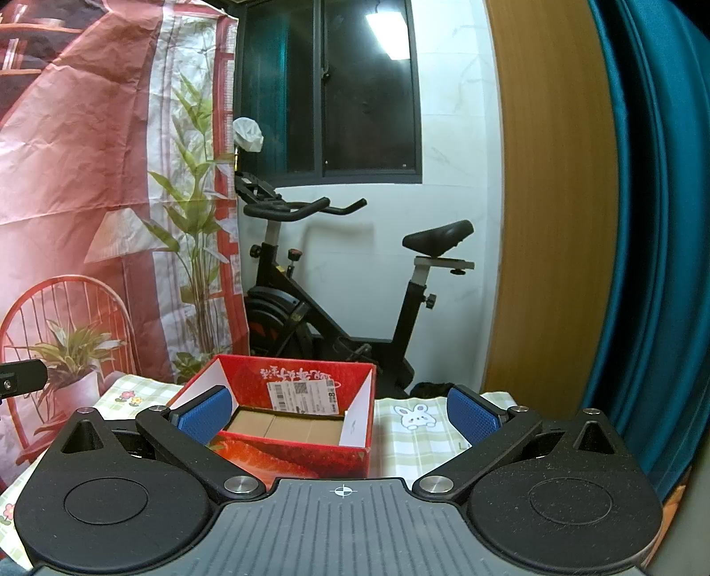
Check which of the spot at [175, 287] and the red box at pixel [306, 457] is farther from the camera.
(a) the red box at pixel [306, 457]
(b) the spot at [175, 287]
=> b
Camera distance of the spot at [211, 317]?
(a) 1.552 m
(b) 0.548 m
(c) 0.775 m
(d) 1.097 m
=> d
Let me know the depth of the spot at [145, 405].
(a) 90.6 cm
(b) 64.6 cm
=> b
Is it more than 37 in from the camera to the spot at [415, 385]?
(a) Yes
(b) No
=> a
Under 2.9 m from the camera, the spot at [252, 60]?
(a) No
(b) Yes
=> b
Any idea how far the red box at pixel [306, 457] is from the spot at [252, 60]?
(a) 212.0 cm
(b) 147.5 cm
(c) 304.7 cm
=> a
